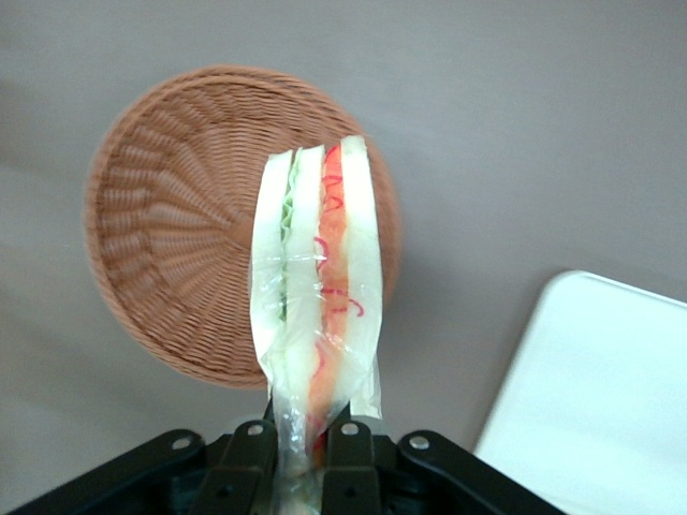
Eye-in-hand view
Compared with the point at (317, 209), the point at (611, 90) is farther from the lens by 226 mm.
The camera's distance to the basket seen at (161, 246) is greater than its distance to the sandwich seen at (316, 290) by 289 mm.
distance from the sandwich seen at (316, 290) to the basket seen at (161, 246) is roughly 342 mm
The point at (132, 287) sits 412 mm from the camera.
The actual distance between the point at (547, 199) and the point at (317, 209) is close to 324 mm.
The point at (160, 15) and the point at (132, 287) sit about 264 mm from each other.
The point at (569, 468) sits 448 mm from the camera.
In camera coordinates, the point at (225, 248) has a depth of 423 mm.
